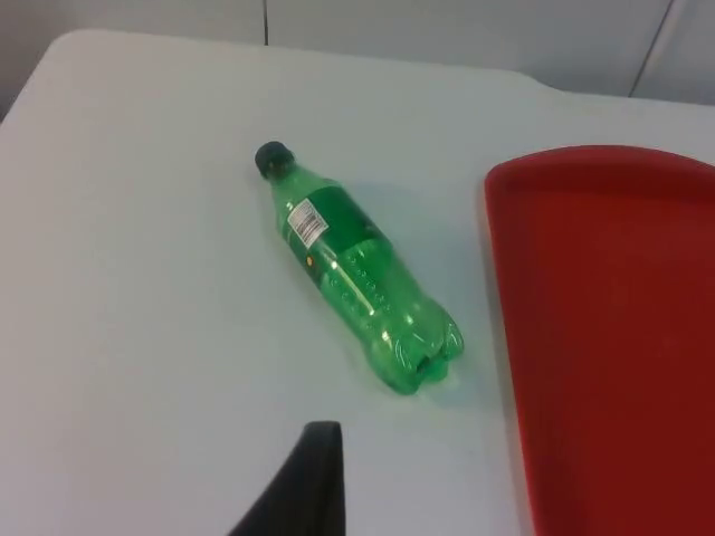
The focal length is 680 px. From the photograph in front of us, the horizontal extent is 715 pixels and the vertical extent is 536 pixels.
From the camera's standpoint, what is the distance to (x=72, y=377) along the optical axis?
0.451 m

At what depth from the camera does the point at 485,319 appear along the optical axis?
1.683ft

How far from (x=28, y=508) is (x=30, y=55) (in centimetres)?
52.5

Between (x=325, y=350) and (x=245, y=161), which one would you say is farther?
(x=245, y=161)

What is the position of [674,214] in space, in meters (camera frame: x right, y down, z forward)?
(0.274, -0.057, 0.607)

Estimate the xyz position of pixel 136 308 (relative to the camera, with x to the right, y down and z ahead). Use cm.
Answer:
(-16.0, 2.0, 49.0)

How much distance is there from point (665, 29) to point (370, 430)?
516 mm

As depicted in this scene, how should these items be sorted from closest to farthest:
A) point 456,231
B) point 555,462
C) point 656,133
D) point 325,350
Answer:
point 555,462
point 325,350
point 456,231
point 656,133

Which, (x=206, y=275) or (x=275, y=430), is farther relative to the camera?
(x=206, y=275)

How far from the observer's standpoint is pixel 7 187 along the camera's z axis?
0.554 metres

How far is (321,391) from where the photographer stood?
46.1cm

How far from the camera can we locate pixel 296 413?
44.9 cm

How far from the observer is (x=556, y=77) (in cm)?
73.3

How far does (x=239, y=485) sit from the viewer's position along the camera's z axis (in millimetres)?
415

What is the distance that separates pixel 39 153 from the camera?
1.911ft

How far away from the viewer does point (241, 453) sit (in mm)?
428

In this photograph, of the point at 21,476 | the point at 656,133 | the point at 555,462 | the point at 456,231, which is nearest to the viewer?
the point at 21,476

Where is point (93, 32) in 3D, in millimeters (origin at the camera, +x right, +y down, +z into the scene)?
(-275, -253, 707)

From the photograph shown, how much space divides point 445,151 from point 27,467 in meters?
0.426

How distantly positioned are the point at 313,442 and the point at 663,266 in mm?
526

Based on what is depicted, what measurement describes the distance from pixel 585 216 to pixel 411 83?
0.230 m

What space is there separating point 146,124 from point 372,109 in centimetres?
21.1
